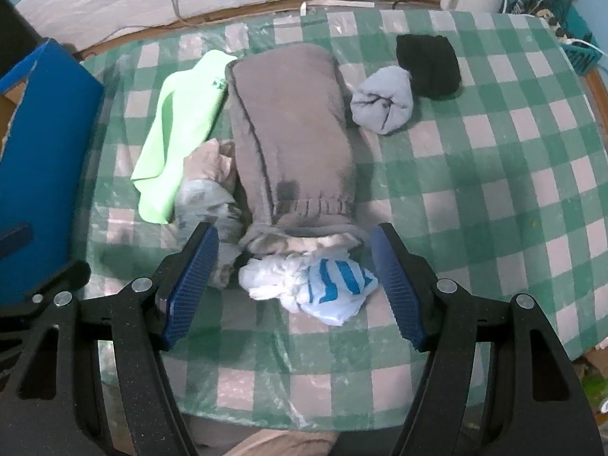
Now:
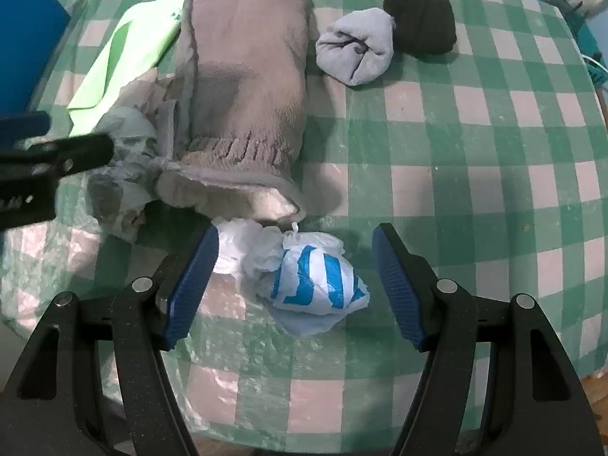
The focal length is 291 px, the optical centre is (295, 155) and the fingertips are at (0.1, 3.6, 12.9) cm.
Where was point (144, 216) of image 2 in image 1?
[234, 267]
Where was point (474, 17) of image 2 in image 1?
[472, 49]
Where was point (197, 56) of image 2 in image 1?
[253, 126]
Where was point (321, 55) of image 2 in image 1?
[356, 113]
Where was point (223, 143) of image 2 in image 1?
[301, 203]
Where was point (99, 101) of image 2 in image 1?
[162, 170]
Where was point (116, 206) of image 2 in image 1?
[214, 264]
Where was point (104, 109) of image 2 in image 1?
[172, 179]
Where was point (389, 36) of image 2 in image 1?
[409, 90]
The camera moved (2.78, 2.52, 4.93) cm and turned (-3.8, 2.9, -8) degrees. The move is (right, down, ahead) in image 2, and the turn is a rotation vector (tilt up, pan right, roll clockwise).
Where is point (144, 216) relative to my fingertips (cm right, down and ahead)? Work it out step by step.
Same point in image 1: (234, 267)
Lens distortion: too large to triangulate
Depth ≈ 16.9 cm
Right of the camera ≈ -9.9 cm
Down from the camera ≈ 4.0 cm
From the fingertips = (right, down, depth) - fingertips = (-9.9, 4.0, 16.9) - (0.1, 3.6, 12.9) = (-10.0, 0.4, 4.0) cm
Between the fingers? no
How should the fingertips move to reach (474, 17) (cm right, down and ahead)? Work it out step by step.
Same point in image 1: (472, 49)
Lens distortion: too large to triangulate
Depth ≈ 22.2 cm
Right of the camera ≈ 17.5 cm
Down from the camera ≈ -13.6 cm
From the fingertips = (right, down, depth) - fingertips = (17.5, -13.6, 22.2) - (0.1, 3.6, 12.9) = (17.4, -17.2, 9.3) cm
Between the fingers? no
